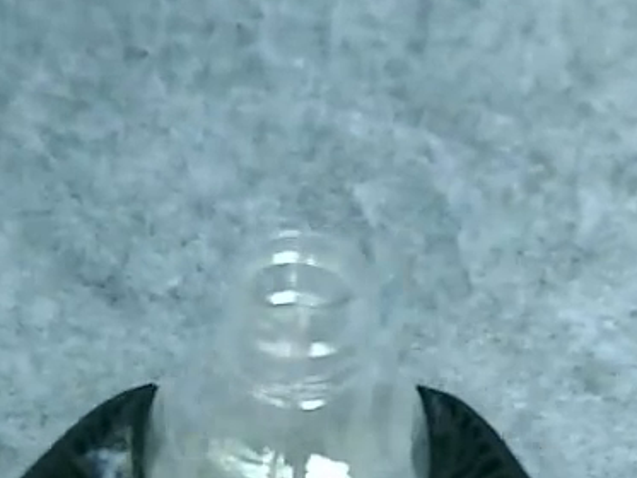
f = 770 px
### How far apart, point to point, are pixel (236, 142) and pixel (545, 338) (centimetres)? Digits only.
5.7

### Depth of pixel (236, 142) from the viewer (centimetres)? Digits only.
11.1

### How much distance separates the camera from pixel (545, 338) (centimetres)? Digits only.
12.1

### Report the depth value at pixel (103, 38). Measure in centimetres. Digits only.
10.5

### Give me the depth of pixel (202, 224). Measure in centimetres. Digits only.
11.9

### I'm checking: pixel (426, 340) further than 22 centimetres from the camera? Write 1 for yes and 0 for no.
0

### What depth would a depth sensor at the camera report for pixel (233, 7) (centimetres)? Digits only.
10.1

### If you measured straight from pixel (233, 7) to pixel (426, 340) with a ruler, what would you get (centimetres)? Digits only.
5.9

